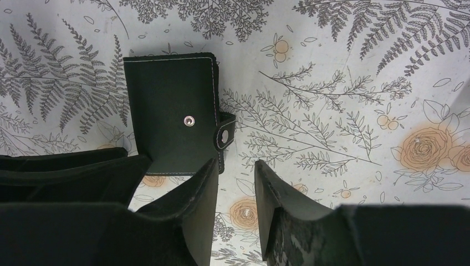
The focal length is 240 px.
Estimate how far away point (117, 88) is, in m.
0.208
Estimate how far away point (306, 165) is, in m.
0.222
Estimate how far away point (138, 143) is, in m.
0.209
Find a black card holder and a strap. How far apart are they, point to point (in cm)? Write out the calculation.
Black card holder: at (183, 130), depth ≈ 19.9 cm
Strap: at (225, 129), depth ≈ 18.5 cm
Gap across the image ≈ 3.6 cm
Depth gap = 19.9 - 18.5 = 1.4 cm
Total distance = √(gap across the image² + depth gap²) = √(3.6² + 1.4²) = 3.9 cm
